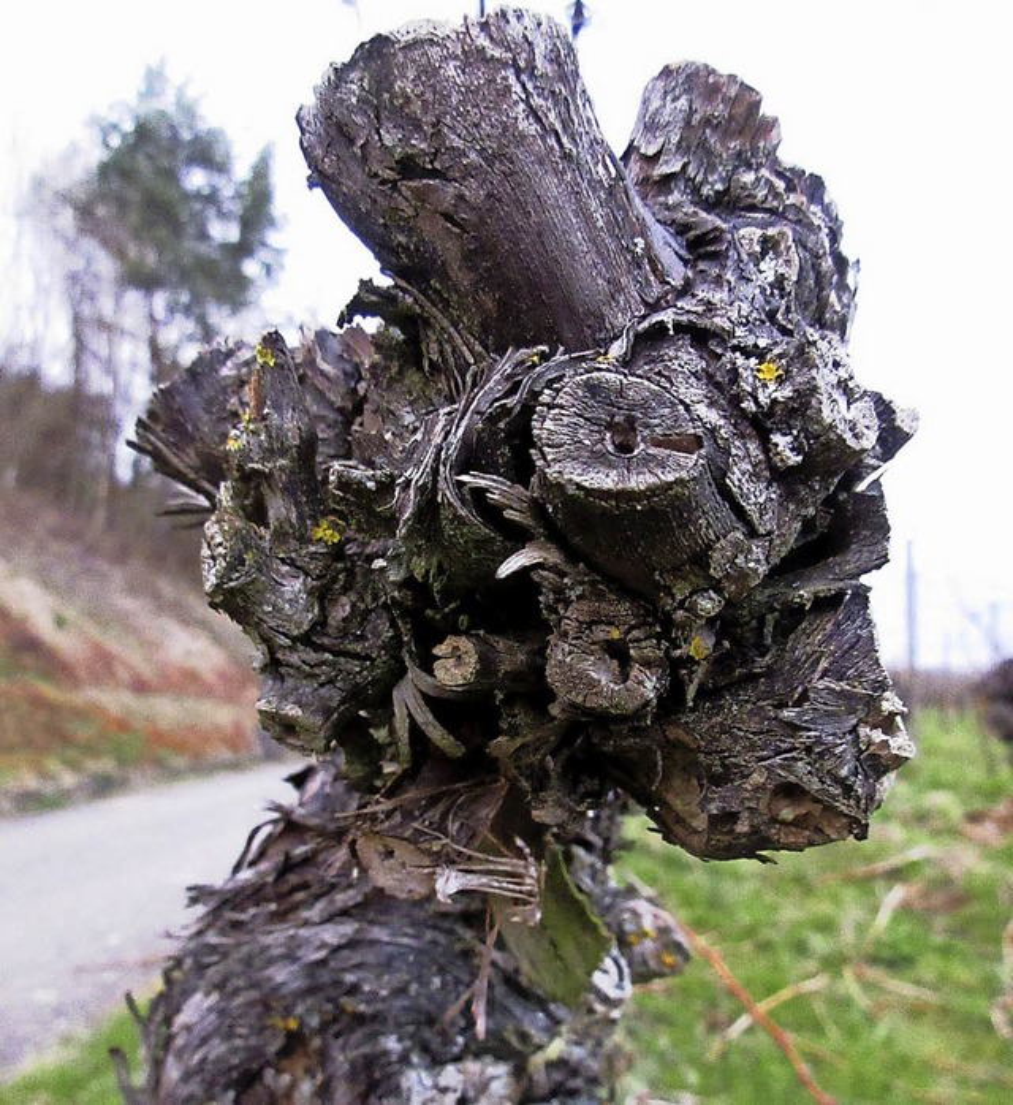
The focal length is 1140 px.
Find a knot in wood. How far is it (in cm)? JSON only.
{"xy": [627, 477], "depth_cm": 19.3}
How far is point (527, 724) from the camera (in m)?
0.239
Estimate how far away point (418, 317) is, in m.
0.250
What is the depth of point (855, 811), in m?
0.228
